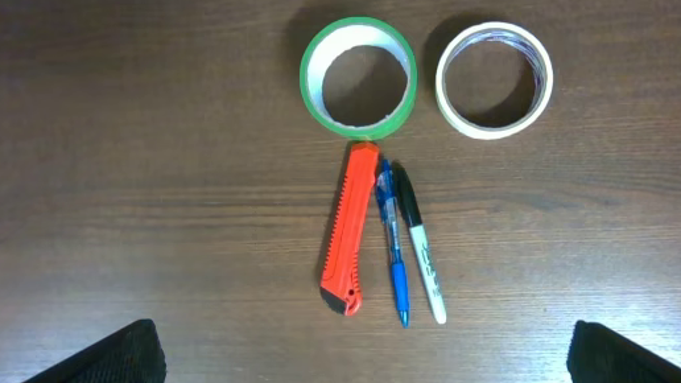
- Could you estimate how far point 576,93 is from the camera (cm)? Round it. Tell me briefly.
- From where the picture was taken, point 576,93 is about 34 cm away.
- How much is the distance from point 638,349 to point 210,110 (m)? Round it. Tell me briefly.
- The direct distance between point 638,349 and point 210,110 works out to 0.38 m.
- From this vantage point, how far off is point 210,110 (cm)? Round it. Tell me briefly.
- The depth of point 210,110 is 40 cm.
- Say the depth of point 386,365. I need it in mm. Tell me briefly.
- Relative to the camera, point 386,365 sits at a depth of 380 mm.
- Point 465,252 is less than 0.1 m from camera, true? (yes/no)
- no
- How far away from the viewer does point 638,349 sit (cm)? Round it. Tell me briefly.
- Point 638,349 sits 7 cm from the camera.
